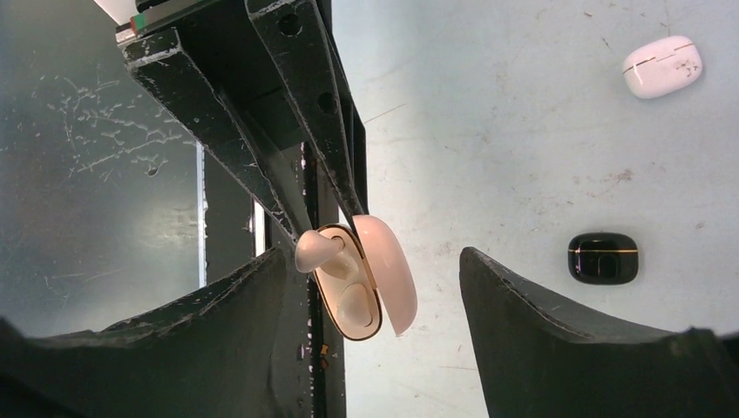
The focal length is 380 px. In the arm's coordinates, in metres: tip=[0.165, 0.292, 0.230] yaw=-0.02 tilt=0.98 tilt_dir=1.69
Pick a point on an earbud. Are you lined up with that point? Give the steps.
Earbud: pixel (319, 250)
Where the gripper would land if it went straight down: (370, 254)
Error right in the image ~ -0.019 m
Error up in the image ~ 0.002 m
Image right, in the arm's axes = (cos(yaw), sin(yaw)) = (cos(-0.02), sin(-0.02)) = (1.000, -0.020)
Image up, in the arm's axes = (-sin(yaw), cos(yaw)) = (0.020, 1.000)
Move = error right * image right + error up * image up = -0.019 * (1.000, -0.020) + 0.002 * (0.020, 1.000) = (-0.019, 0.002) m
Goal = tip + move = (0.165, 0.292) + (-0.019, 0.002) = (0.146, 0.294) m
Distance to move = sqrt((-0.019)**2 + 0.002**2) = 0.019 m
Lined up (within 0.02 m)? 0.019 < 0.02, so yes
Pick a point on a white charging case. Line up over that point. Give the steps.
White charging case: pixel (663, 67)
Where the gripper would land if it went straight down: (370, 254)
Error right in the image ~ 0.207 m
Error up in the image ~ 0.145 m
Image right, in the arm's axes = (cos(yaw), sin(yaw)) = (cos(-0.02), sin(-0.02)) = (1.000, -0.020)
Image up, in the arm's axes = (-sin(yaw), cos(yaw)) = (0.020, 1.000)
Move = error right * image right + error up * image up = 0.207 * (1.000, -0.020) + 0.145 * (0.020, 1.000) = (0.210, 0.141) m
Goal = tip + move = (0.165, 0.292) + (0.210, 0.141) = (0.375, 0.433) m
Distance to move = sqrt(0.210**2 + 0.141**2) = 0.253 m
Lined up already (within 0.02 m)? 0.253 >= 0.02, so no
